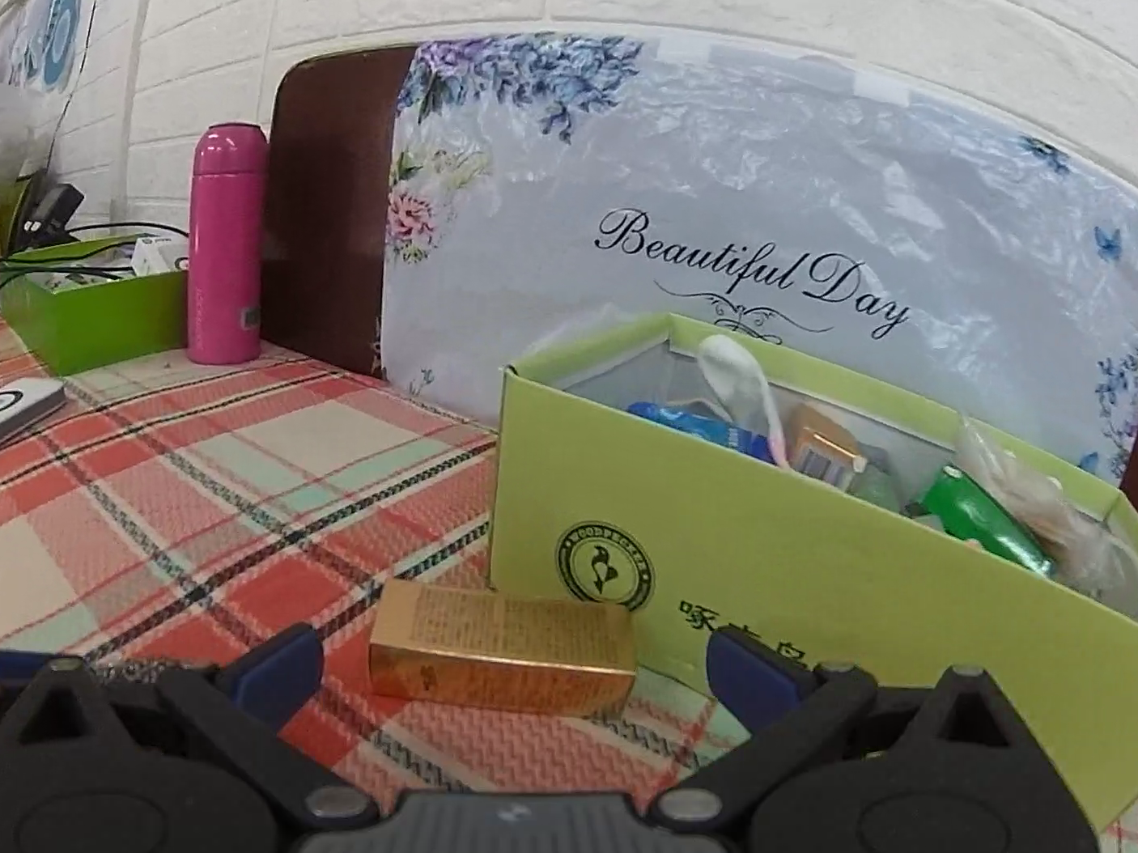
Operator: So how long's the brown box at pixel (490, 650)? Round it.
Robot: Approx. 3 inches
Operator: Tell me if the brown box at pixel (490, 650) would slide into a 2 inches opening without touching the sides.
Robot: Yes
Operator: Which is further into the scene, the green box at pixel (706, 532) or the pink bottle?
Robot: The pink bottle
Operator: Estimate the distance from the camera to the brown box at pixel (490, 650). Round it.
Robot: Approx. 7 inches
